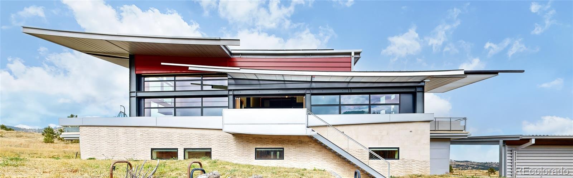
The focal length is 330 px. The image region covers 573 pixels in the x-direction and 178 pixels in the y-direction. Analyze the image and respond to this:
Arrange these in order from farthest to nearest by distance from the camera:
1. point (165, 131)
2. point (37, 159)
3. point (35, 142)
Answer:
point (35, 142) → point (165, 131) → point (37, 159)

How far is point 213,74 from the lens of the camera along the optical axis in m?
17.2

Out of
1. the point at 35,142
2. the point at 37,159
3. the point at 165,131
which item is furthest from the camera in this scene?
the point at 35,142

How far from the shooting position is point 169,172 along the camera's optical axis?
11492 mm

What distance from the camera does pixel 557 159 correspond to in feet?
53.4

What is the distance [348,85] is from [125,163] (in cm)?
1053

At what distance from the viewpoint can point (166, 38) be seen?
15453 mm

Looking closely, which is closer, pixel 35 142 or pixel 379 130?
pixel 379 130

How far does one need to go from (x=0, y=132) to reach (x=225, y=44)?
118 ft

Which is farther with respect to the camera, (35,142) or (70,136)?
(35,142)

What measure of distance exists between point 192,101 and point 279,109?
5604 millimetres

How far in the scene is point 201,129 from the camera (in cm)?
1578

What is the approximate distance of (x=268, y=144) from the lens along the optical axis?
1542 cm

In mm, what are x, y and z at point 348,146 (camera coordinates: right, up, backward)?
(2876, -2660, -15219)

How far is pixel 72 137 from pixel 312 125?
12801 mm

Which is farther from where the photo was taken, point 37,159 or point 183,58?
point 183,58

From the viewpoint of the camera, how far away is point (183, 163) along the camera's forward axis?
13.7 m

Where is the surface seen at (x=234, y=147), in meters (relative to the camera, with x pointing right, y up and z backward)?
(-2.45, -2.77, -15.44)

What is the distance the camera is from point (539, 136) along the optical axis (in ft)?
50.3

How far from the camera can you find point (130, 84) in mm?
17609

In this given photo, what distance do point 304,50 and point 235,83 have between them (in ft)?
13.8

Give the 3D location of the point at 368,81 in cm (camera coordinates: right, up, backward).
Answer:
(400, 37, -1598)

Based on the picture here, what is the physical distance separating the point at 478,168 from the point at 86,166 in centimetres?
2279
